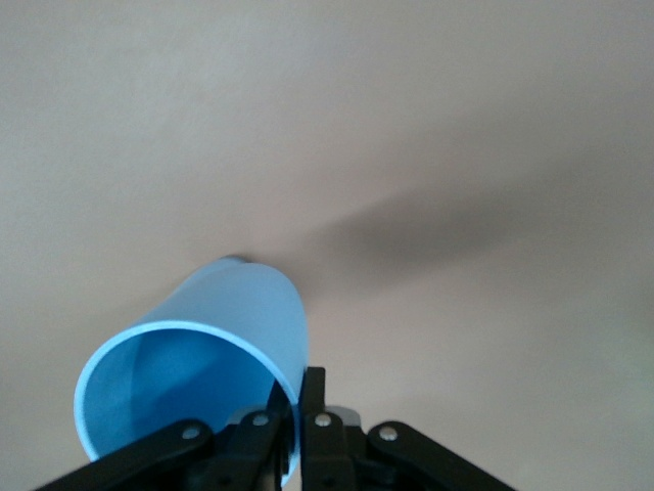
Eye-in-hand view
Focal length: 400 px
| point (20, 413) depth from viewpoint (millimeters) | 481 |
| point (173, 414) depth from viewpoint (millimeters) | 176 |
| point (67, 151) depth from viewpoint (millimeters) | 367 |
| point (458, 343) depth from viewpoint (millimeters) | 436 |
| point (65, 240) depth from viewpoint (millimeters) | 399 |
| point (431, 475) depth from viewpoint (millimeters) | 93 |
